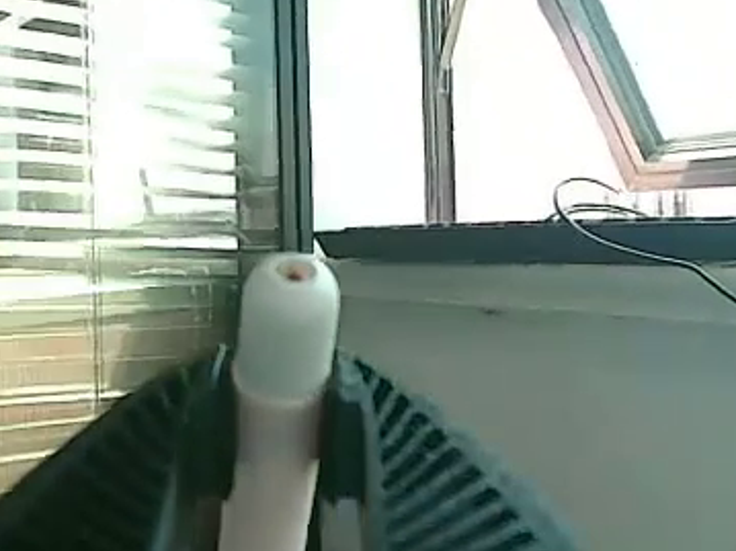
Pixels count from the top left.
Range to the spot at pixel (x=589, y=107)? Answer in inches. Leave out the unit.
42.0
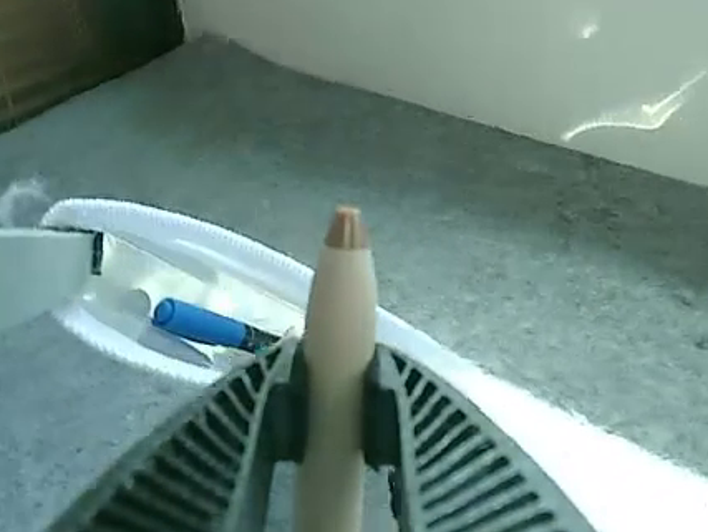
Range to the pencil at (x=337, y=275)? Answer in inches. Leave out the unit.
4.8
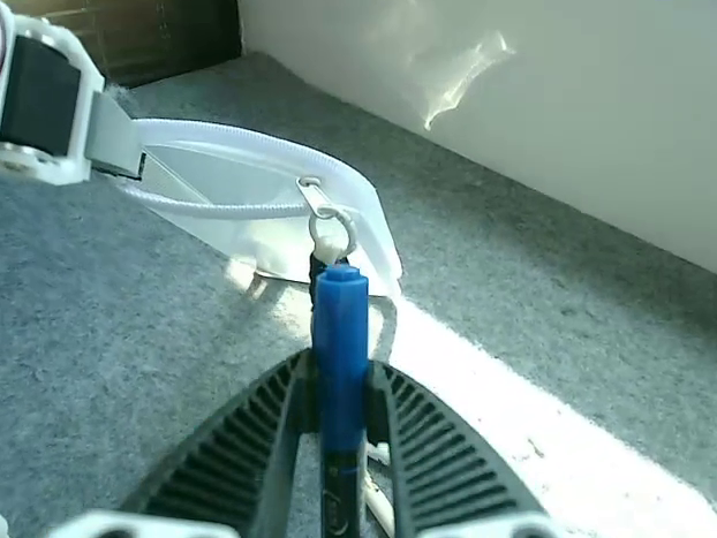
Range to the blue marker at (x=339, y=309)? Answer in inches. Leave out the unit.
4.7
